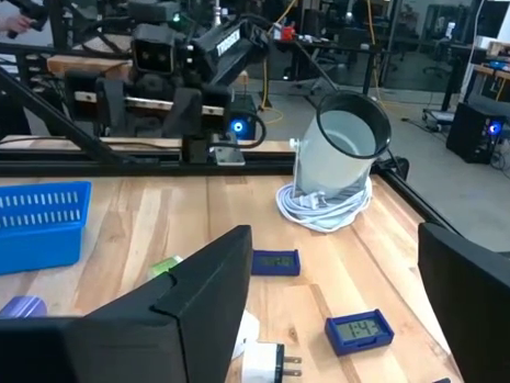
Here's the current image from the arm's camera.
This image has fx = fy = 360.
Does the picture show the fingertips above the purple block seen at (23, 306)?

yes

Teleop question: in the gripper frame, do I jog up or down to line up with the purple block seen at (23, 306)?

down

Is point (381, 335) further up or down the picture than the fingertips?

down

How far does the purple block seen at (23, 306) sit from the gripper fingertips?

345 millimeters

